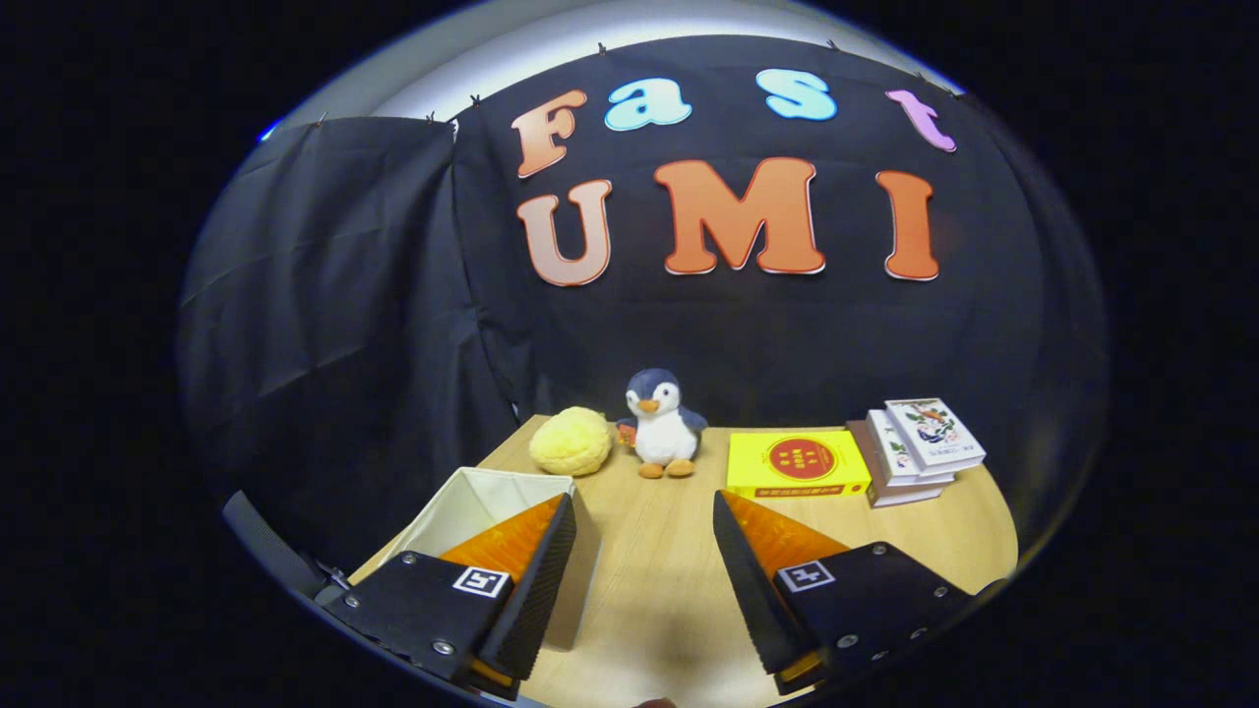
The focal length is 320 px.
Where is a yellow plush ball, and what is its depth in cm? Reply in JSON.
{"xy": [570, 442], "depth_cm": 59.2}
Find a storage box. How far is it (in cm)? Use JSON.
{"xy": [481, 498], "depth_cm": 41.7}
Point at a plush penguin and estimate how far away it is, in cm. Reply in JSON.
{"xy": [663, 424], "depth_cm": 59.7}
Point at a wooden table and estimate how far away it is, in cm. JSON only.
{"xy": [650, 551], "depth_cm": 42.2}
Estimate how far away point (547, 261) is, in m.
0.865
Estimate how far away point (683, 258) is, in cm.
71.0
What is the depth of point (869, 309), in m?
0.585
